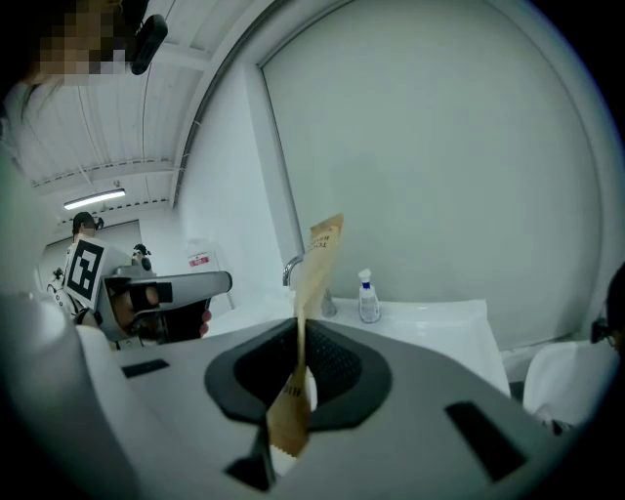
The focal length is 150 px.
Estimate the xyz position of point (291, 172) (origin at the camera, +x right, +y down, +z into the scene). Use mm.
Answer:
(-104, -403, 734)

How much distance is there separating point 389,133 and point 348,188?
0.27 metres

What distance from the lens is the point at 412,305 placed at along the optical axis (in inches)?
15.20

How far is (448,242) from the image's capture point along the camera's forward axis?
403 millimetres

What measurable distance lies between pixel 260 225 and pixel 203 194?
102.6 cm

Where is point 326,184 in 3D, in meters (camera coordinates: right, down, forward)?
(0.071, -0.288, 0.634)

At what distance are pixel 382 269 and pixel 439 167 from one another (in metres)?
0.44

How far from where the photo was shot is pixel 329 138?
0.57 metres

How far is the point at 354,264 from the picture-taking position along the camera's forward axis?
2.124ft

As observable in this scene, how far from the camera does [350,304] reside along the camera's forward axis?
0.53 metres

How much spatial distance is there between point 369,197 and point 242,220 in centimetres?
72.4

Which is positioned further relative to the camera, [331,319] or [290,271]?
[331,319]

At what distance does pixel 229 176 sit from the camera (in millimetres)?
850

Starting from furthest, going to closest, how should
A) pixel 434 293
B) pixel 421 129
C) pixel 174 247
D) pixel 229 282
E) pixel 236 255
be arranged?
pixel 174 247
pixel 236 255
pixel 434 293
pixel 421 129
pixel 229 282

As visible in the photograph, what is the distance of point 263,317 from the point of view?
0.62 m

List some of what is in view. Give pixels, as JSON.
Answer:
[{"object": "tube", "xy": [314, 273]}]

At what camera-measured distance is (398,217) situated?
1.615ft

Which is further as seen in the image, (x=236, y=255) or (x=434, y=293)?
(x=236, y=255)
